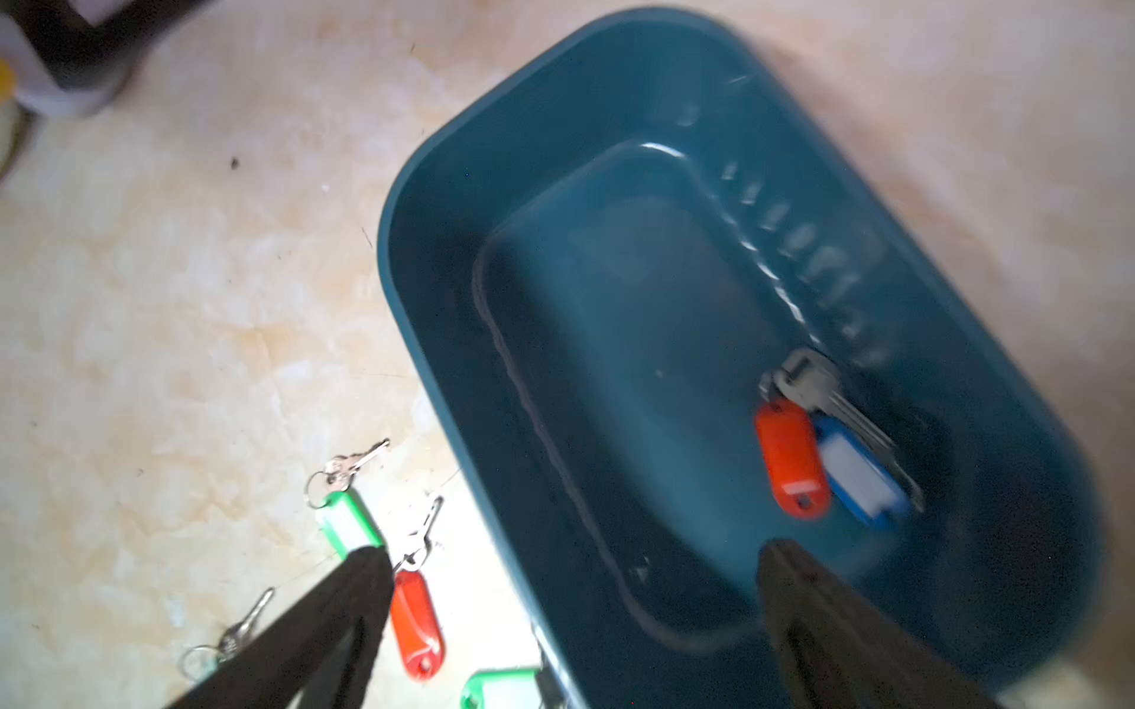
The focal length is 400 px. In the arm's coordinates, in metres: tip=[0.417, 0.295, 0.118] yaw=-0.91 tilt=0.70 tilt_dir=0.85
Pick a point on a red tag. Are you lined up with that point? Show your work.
Red tag: pixel (788, 456)
Going straight down, the gripper lands at: (607, 509)
Offset right in the picture ≈ 0.081 m
Offset up in the picture ≈ 0.024 m
Picture right, in the arm's axes = (cos(yaw), sin(yaw)) = (cos(-0.91), sin(-0.91)) = (0.614, -0.790)
Picture up, in the arm's axes = (-sin(yaw), cos(yaw)) = (0.790, 0.614)
Move = offset right × picture right + offset up × picture up = 0.081 × (0.614, -0.790) + 0.024 × (0.790, 0.614) = (0.069, -0.049) m
Goal = tip + move = (0.417, 0.295) + (0.069, -0.049) = (0.486, 0.246) m
Distance to move = √(0.069² + (-0.049)²) = 0.085 m
Lined up (within 0.02 m)? 0.085 ≥ 0.02, so no
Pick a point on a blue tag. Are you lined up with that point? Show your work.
Blue tag: pixel (861, 475)
Going straight down, the gripper lands at: (607, 509)
Offset right in the picture ≈ 0.111 m
Offset up in the picture ≈ 0.017 m
Picture right, in the arm's axes = (cos(yaw), sin(yaw)) = (cos(-0.91), sin(-0.91)) = (0.614, -0.790)
Picture up, in the arm's axes = (-sin(yaw), cos(yaw)) = (0.790, 0.614)
Move = offset right × picture right + offset up × picture up = 0.111 × (0.614, -0.790) + 0.017 × (0.790, 0.614) = (0.082, -0.077) m
Goal = tip + move = (0.417, 0.295) + (0.082, -0.077) = (0.499, 0.218) m
Distance to move = √(0.082² + (-0.077)²) = 0.112 m
Lined up (within 0.02 m)? 0.112 ≥ 0.02, so no
